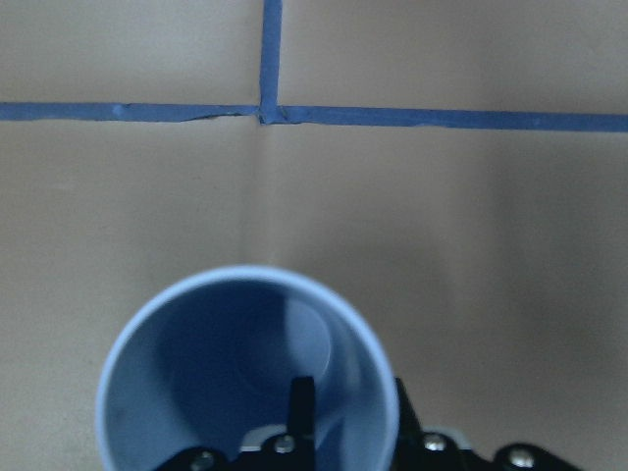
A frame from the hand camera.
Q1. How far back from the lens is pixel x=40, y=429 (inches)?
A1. The depth is 8.6 inches.

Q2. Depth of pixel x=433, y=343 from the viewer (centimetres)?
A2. Close to 22.6 centimetres.

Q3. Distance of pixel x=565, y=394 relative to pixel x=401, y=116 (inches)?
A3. Straight line: 6.4 inches.

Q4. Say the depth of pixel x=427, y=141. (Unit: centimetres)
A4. 23.9 centimetres or so.

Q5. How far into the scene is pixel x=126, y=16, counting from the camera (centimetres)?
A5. The depth is 24.5 centimetres.

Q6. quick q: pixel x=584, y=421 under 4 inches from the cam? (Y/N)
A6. N.

